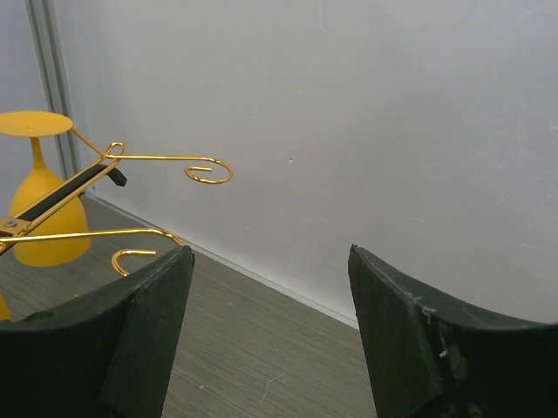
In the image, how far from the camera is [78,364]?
0.064 meters

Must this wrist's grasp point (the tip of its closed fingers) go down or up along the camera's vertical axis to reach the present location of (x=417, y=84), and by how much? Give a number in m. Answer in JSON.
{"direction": "up", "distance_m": 0.167}

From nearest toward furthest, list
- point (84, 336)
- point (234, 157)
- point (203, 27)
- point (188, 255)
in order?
point (84, 336), point (188, 255), point (203, 27), point (234, 157)

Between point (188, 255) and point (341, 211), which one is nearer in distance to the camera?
point (188, 255)

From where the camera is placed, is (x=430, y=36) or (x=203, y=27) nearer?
(x=430, y=36)

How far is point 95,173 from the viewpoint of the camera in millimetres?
322

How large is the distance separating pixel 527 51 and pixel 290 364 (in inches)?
18.51

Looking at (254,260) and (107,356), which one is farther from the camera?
(254,260)

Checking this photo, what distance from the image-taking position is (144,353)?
96mm

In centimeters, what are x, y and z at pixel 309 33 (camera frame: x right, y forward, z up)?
(4.4, 42.2, 22.3)

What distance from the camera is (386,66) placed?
15.75 inches

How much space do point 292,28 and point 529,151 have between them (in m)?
0.311

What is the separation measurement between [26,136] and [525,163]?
1.743 ft

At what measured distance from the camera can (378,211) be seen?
0.485 m

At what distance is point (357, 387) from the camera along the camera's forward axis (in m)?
0.479

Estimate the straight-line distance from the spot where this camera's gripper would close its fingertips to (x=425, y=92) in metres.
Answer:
0.341

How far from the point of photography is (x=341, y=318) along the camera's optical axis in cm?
57.8

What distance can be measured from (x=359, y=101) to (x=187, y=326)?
403 millimetres

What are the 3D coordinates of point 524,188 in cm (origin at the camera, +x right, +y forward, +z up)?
(28.9, 39.1, 2.8)

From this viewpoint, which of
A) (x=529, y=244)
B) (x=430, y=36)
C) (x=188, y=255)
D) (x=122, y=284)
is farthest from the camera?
(x=529, y=244)

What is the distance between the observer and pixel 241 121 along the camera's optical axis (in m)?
0.519

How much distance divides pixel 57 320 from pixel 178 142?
556mm

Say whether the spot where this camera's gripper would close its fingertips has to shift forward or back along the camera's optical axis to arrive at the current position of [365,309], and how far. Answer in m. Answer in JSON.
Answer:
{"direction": "back", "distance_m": 0.027}

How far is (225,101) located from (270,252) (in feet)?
0.875

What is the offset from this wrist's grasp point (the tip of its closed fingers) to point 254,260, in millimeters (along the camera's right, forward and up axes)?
(-35, 487, -71)

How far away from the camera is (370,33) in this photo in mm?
393

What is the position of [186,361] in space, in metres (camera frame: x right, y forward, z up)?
(-0.122, 0.471, -0.206)
